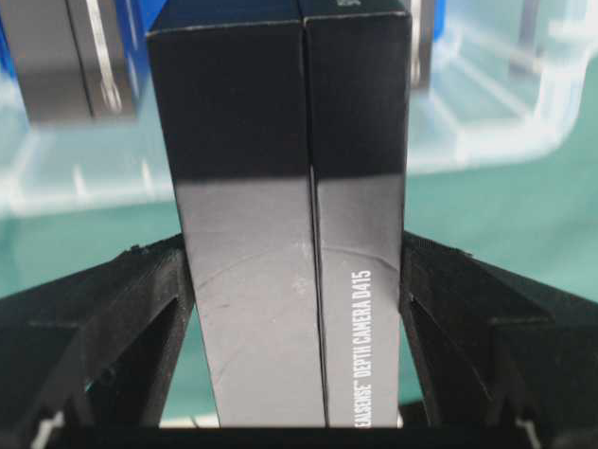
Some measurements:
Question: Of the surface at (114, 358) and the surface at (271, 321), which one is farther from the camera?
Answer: The surface at (271, 321)

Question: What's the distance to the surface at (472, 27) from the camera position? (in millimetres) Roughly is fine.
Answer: ~368mm

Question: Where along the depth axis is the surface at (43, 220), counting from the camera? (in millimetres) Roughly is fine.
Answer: ~448mm

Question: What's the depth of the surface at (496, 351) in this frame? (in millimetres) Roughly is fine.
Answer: ~93mm

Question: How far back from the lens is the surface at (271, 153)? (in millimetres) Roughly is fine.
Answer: ~125mm

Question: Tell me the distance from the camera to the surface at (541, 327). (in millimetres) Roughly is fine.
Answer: ~93mm

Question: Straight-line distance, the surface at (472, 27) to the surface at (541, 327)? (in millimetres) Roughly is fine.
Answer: ~314mm

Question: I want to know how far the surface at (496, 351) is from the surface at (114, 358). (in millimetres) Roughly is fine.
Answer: ~66mm

